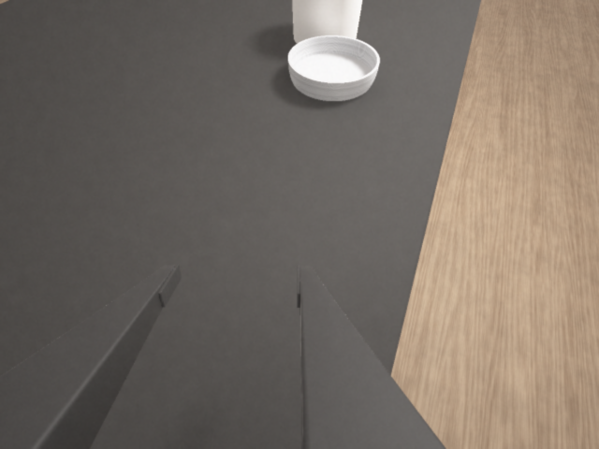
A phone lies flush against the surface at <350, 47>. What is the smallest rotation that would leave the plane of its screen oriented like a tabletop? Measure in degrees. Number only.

85

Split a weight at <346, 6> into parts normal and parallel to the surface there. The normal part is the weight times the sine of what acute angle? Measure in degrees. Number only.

1

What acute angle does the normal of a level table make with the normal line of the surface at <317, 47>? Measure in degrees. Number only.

84

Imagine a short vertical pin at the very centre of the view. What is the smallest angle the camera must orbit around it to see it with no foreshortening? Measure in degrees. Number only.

57

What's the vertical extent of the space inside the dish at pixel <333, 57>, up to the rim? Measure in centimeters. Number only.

1.7

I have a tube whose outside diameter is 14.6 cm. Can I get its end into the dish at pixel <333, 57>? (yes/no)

no

